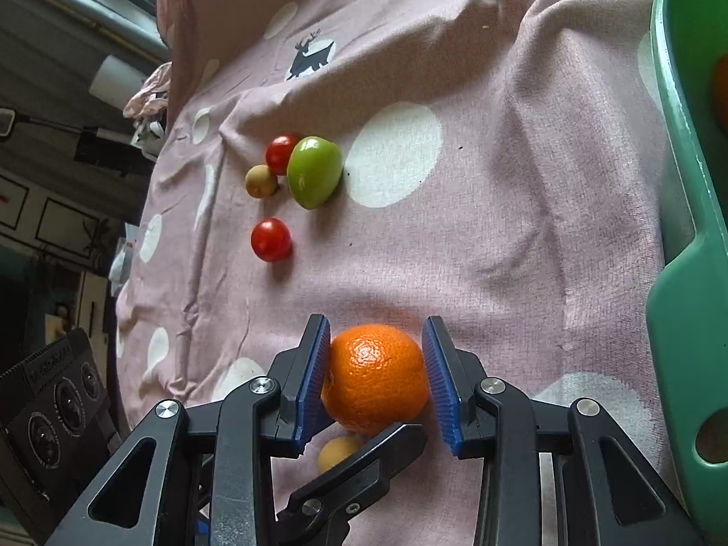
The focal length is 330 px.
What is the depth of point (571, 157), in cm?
10.9
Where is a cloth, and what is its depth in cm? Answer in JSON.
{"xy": [457, 32], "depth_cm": 15.7}
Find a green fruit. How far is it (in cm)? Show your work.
Location: (313, 172)
Endpoints: (301, 205), (325, 140)
Apparent span = sqrt((325 - 301)^2 + (205 - 140)^2) = 69 px
Physical span: about 4.3 cm
Depth = focal length * physical span / apparent span = 330 * 4.3 / 69 = 20.6 cm
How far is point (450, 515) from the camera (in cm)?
10.1
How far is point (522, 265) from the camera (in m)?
0.124
